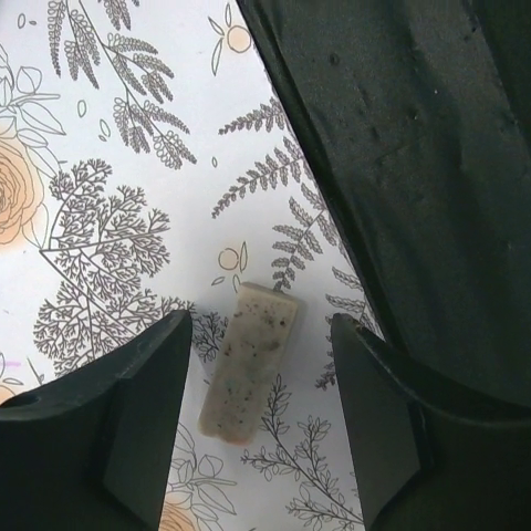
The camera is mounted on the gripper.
The real width of the pale speckled eraser block is roughly 0.8 inches.
Along the camera's viewing axis, the pale speckled eraser block is 5.7 inches out.
At full length, the pale speckled eraser block measures close to 2.2 inches.
The distance between the camera and the black cloth comes out to 5.7 inches.
